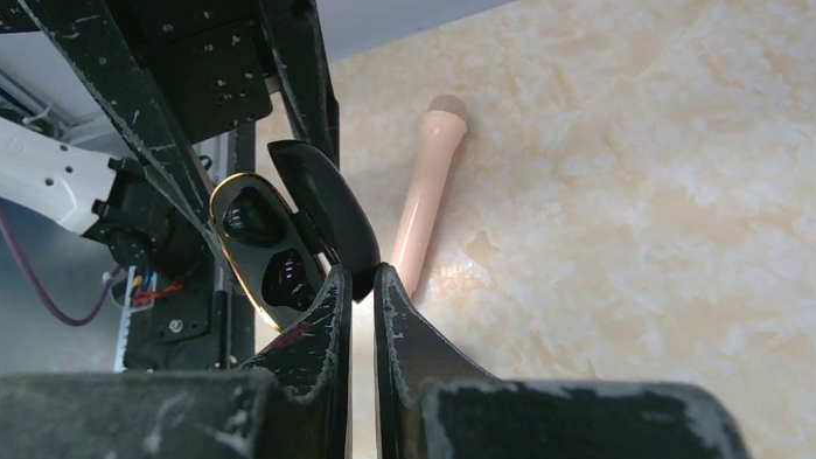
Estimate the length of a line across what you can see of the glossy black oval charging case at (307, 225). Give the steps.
Real size ≈ 4.2 cm
Endpoints: (231, 267), (355, 199)
Size in pixels = √((355 − 231)² + (267 − 199)²) = 141 px
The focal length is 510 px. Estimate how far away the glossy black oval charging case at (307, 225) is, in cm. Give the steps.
Distance from the camera = focal length × real size / size in pixels = 510 × 4.2 / 141 = 15.2 cm
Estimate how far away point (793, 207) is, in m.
0.42
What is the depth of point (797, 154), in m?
0.44
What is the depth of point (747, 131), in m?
0.47
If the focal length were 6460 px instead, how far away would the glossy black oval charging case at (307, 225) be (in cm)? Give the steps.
Distance from the camera = focal length × real size / size in pixels = 6460 × 4.2 / 141 = 192.4 cm
